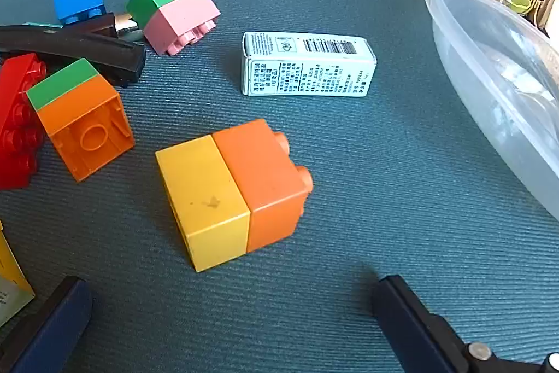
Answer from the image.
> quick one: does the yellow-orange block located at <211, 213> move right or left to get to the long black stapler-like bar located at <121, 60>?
left
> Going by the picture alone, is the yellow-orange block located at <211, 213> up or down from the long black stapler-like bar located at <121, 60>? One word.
down
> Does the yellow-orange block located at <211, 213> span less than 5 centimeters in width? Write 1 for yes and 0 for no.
1
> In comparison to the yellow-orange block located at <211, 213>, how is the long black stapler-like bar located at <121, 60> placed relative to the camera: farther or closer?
farther
